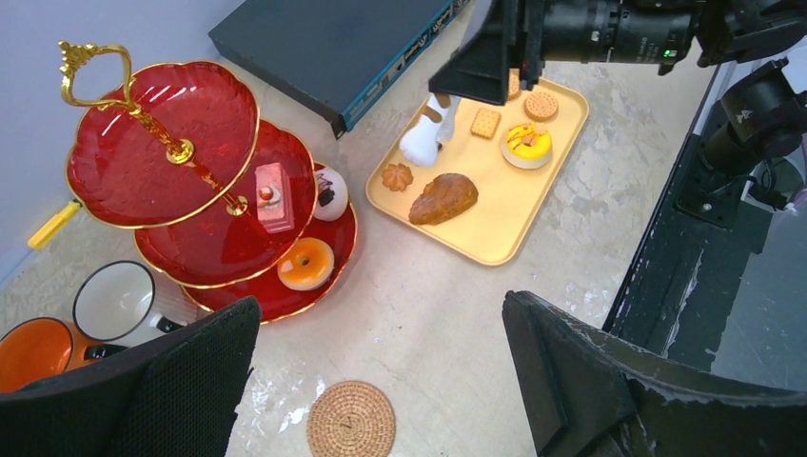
### Does the pink cake slice at (276, 218) appear somewhere other than left of the photo's centre? Format: JSON
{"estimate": "no"}

### With x increasing rightward in the image, would sorting the list [the white mug at (127, 295), the glazed donut at (306, 262)] by ascending x leave it unchanged? Format: JSON
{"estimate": "yes"}

### When shrinking the frame from the right edge only, which survives the crop longest, the glazed donut at (306, 262) or the white mug at (127, 295)? Format: JSON
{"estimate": "the white mug"}

